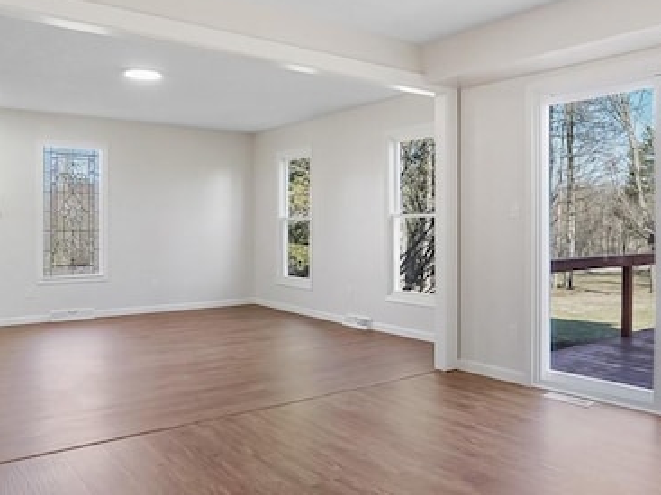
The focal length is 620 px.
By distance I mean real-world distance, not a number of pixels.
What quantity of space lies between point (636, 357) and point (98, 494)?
3.27 m

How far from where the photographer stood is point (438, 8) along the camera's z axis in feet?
12.5

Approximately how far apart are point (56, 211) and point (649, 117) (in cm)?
685

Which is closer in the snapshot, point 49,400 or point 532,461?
point 532,461

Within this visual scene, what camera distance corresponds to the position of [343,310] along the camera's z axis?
7298mm

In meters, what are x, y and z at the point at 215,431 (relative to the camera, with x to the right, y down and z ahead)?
(-0.62, 1.02, 3.65)

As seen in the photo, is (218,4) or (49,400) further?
(49,400)

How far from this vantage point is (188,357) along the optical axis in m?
5.69

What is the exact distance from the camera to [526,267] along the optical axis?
4322 millimetres

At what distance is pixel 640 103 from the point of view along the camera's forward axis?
3.68m

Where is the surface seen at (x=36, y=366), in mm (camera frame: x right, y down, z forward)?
(-2320, 946, 5499)

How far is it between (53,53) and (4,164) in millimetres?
3051

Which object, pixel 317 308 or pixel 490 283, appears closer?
pixel 490 283

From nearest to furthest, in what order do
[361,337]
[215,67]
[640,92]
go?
[640,92], [215,67], [361,337]

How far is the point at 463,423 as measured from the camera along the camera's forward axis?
3.55m

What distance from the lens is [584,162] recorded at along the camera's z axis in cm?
408

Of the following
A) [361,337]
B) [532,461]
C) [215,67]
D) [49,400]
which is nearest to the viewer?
[532,461]

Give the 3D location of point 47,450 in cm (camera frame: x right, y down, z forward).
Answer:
(-139, 102, 345)

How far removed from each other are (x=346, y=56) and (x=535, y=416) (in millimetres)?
2685

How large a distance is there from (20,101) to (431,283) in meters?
4.76

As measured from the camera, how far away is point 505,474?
2.81 metres

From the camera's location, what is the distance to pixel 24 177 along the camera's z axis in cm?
775

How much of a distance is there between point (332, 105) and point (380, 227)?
4.81ft
